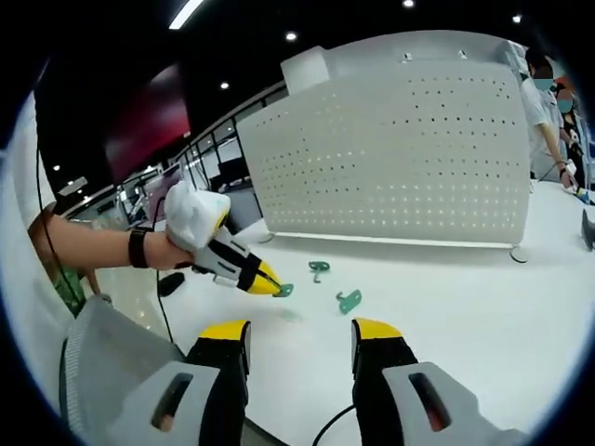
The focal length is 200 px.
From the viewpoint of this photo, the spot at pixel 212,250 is 26.5 cm away.
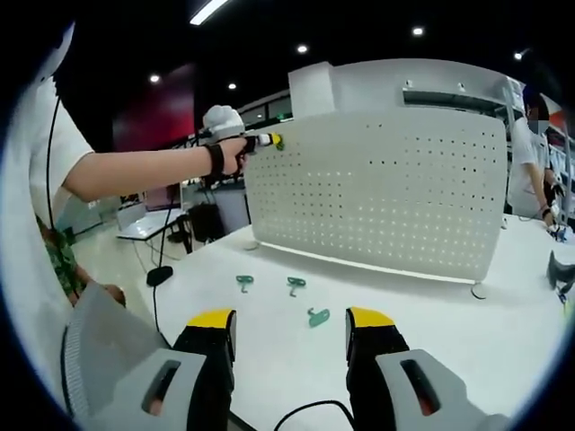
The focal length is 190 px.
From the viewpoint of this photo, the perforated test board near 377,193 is 37.2 cm away.
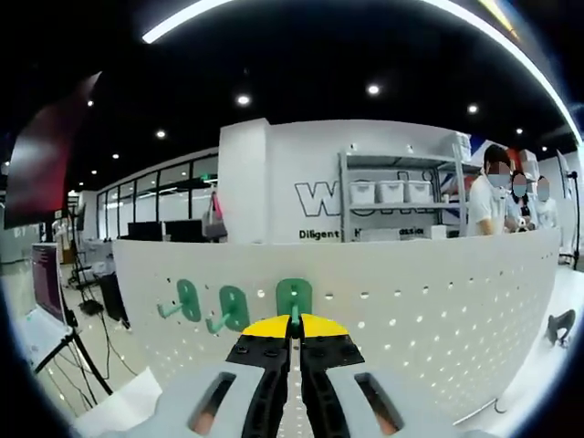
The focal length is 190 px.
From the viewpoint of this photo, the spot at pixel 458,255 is 11.1 cm away.
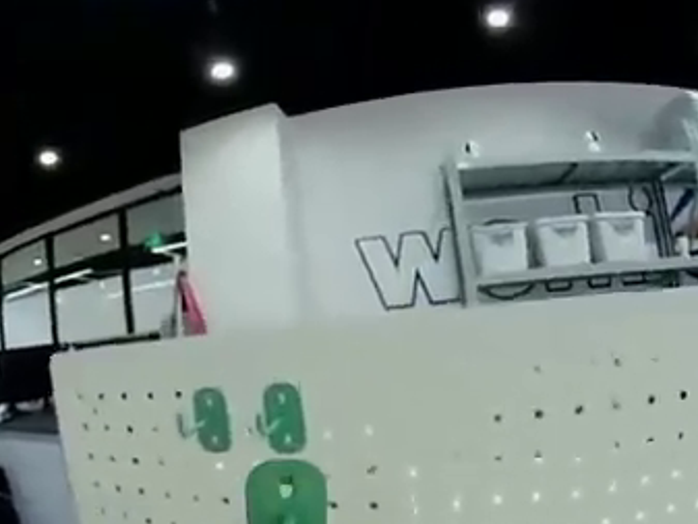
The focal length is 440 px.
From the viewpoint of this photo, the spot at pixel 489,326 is 23.7 cm away.
